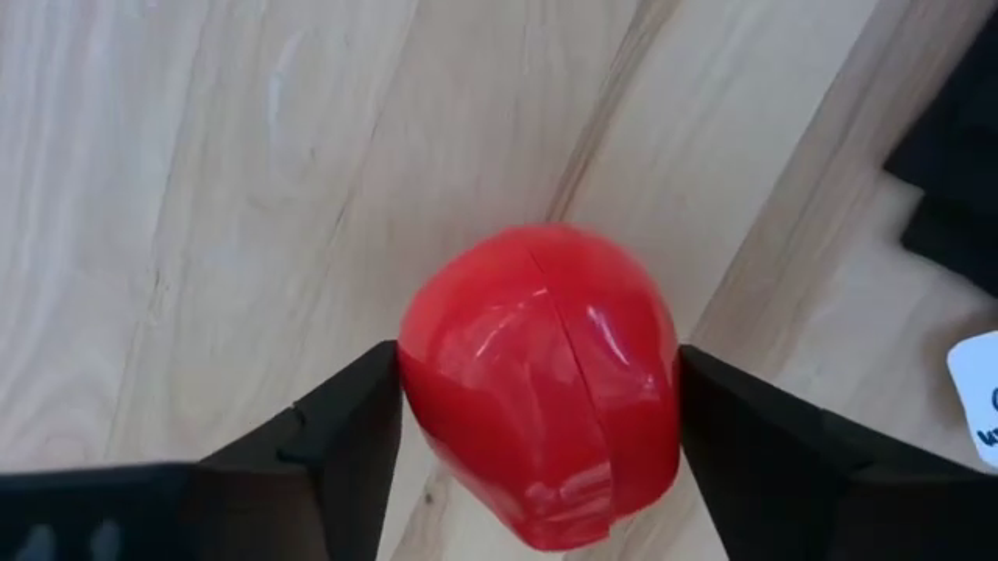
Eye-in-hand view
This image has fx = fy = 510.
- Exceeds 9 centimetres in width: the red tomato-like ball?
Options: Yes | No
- No
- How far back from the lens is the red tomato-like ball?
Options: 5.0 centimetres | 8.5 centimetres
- 8.5 centimetres
